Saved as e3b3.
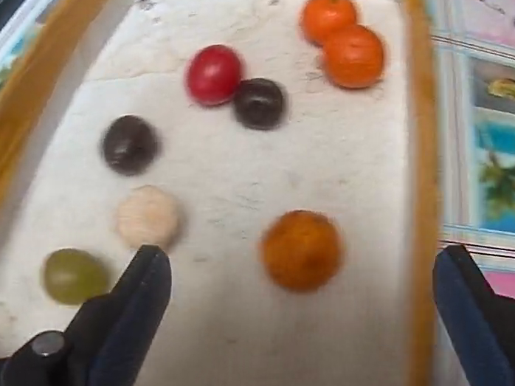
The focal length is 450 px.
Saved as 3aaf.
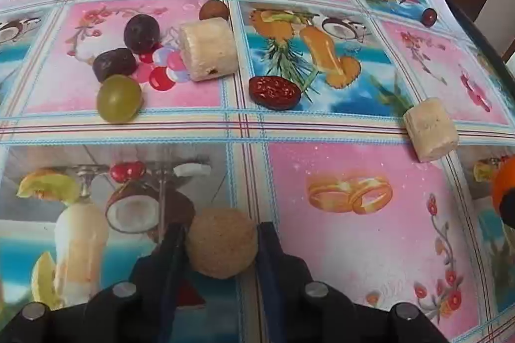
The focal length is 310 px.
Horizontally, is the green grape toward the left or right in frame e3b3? Left
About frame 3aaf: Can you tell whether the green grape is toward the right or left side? Left
